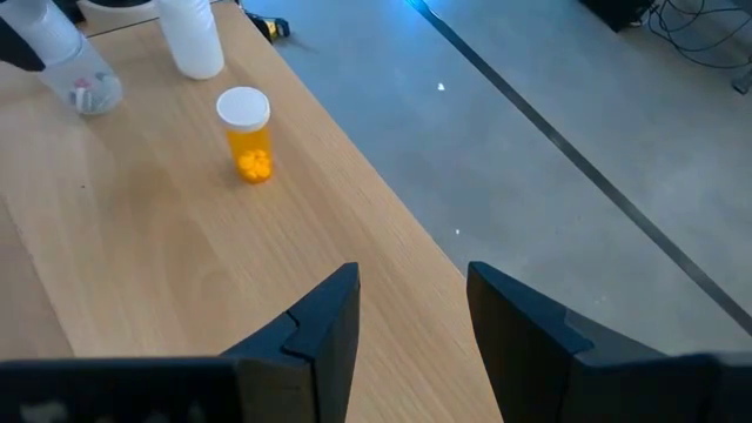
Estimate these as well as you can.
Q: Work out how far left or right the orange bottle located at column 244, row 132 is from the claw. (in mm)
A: Left: 84 millimeters
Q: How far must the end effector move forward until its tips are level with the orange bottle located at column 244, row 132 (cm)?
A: About 10.6 centimeters
